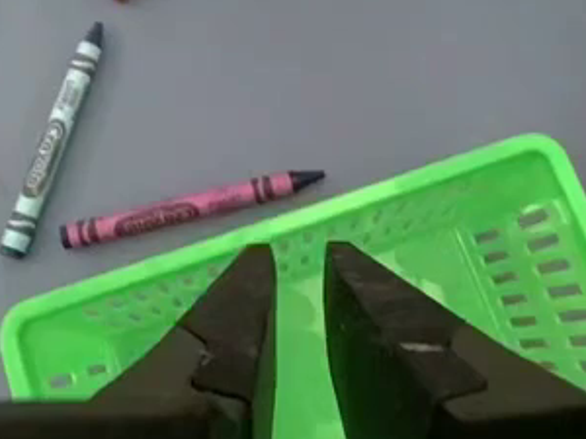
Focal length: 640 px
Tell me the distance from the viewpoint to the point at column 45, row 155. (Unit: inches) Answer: Roughly 8.2 inches.
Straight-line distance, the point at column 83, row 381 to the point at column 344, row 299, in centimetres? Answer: Roughly 11.8 centimetres in a straight line.
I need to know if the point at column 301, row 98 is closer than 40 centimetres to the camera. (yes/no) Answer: yes
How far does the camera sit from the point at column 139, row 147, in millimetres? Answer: Looks like 220 millimetres.
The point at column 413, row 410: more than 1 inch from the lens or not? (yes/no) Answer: yes
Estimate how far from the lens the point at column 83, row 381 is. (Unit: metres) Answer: Roughly 0.181 metres from the viewpoint.
